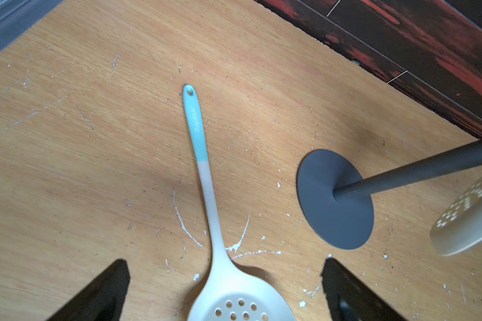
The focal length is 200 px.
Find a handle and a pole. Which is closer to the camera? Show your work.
Handle: at (193, 111), depth ≈ 25.9 cm
Pole: at (402, 176), depth ≈ 21.7 cm
Compare the depths: 21.7 < 25.9
Answer: pole
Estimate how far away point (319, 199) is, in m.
0.285
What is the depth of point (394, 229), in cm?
31.3
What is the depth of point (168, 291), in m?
0.192
